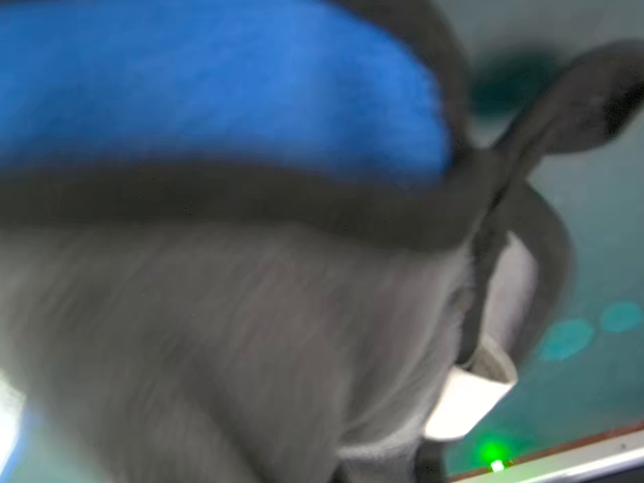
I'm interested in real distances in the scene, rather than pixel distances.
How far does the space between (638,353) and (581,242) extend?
0.060 m

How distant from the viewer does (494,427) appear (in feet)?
0.528

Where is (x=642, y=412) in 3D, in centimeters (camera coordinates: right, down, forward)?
(13.0, 6.7, 16.7)

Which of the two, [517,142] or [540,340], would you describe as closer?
[517,142]

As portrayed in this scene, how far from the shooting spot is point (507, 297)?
0.374ft

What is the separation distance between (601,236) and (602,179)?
0.060 feet

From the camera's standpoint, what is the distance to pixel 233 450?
0.068 m

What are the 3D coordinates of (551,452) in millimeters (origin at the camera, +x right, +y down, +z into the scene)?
(102, 90, 174)

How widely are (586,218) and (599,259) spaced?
1.7 centimetres

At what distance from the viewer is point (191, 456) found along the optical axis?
6.5 cm

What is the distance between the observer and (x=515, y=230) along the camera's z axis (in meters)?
0.104

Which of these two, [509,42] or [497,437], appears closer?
[509,42]

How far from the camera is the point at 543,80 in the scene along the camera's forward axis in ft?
0.308

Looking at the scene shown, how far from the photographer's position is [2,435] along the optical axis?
0.127 metres

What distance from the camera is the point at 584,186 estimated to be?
11.1cm

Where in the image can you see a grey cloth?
(218, 326)

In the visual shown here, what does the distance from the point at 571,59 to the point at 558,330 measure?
0.086 m
